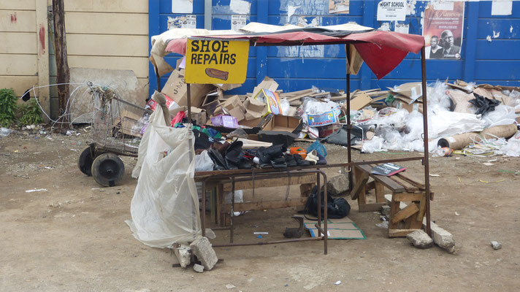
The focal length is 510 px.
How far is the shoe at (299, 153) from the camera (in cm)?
513.3
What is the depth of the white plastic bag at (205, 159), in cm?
466.0
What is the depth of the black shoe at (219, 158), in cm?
471.1
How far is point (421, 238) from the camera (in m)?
4.91
